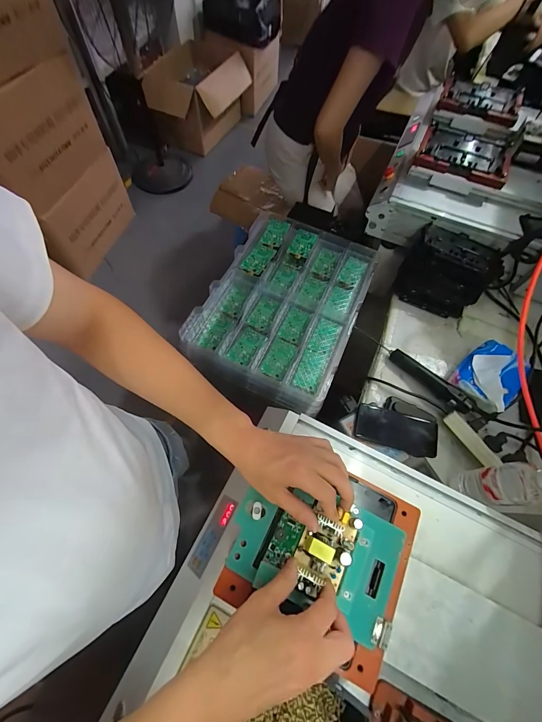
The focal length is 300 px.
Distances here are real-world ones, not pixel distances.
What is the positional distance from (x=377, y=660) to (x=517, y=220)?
0.909 meters

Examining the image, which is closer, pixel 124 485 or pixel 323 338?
pixel 124 485

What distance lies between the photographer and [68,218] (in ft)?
5.210

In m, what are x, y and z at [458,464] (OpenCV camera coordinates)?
(0.377, 0.208, 0.611)

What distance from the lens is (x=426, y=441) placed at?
61.2cm

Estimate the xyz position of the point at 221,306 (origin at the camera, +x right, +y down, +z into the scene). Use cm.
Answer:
(-12.5, -13.8, 76.7)

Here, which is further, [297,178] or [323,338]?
[297,178]

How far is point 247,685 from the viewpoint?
0.255 meters

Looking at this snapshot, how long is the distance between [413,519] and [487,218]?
0.735 m

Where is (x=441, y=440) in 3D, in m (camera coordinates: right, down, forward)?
(0.354, 0.165, 0.631)

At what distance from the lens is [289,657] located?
266 mm

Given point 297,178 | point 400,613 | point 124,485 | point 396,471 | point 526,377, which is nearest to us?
point 124,485

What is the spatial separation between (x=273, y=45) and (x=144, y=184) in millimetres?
1280

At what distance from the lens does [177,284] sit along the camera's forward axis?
8.527 ft

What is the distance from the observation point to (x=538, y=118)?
75.8cm

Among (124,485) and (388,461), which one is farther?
(388,461)

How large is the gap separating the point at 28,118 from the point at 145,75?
0.936 m

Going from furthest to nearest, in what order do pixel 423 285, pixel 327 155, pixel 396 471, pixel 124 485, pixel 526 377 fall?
pixel 327 155 > pixel 423 285 > pixel 526 377 > pixel 396 471 > pixel 124 485

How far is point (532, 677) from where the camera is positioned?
0.362m

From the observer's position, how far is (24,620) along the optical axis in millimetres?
222

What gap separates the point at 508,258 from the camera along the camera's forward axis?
2.410 ft

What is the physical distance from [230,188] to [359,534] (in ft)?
4.620

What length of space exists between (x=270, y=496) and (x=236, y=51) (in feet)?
8.148
